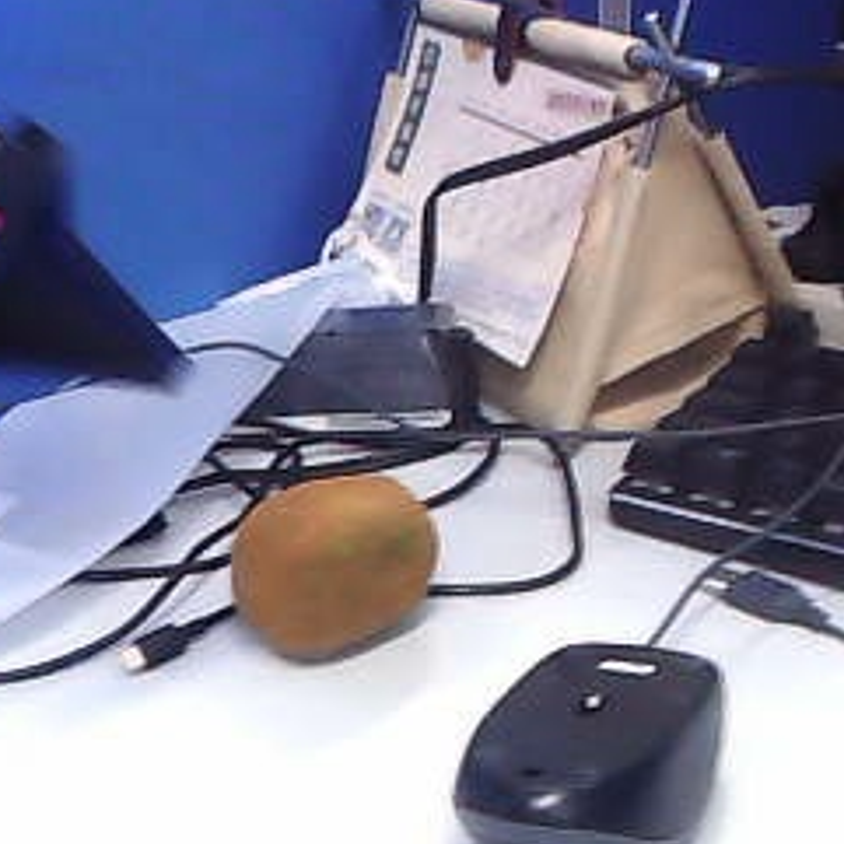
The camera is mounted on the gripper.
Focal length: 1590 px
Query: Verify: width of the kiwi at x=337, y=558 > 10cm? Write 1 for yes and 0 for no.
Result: 0
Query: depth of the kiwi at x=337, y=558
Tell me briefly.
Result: Looking through the camera, the kiwi at x=337, y=558 is about 50.7cm away.
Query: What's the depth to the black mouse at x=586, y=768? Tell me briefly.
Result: Relative to the camera, the black mouse at x=586, y=768 sits at a depth of 39.9cm.
